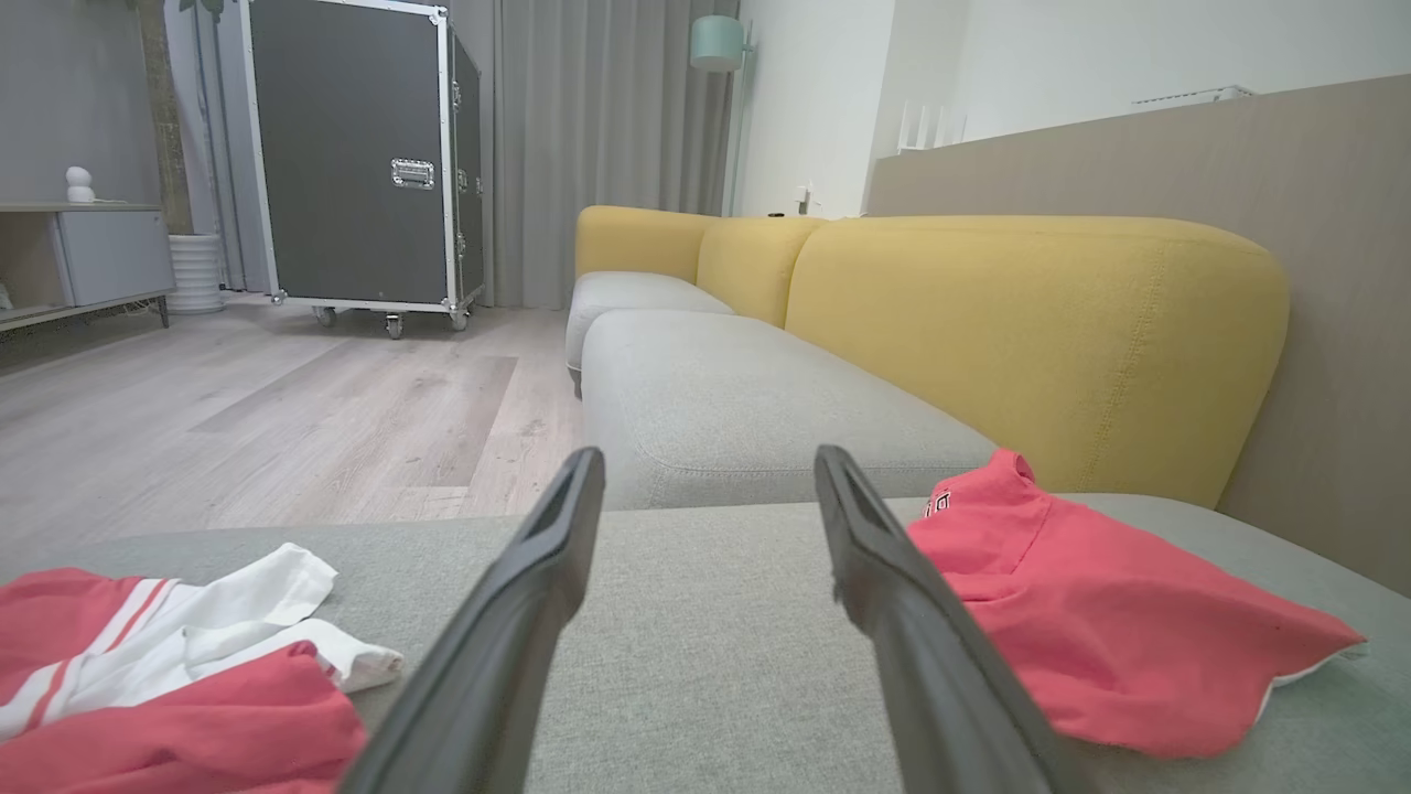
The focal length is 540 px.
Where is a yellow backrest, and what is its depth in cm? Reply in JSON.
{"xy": [1080, 332], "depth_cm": 72.1}
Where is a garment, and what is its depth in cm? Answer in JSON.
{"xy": [1149, 646], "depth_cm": 25.2}
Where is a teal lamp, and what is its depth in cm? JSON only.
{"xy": [722, 47], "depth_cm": 275.0}
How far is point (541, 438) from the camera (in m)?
1.480
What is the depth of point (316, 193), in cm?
206.3
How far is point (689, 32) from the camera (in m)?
3.159
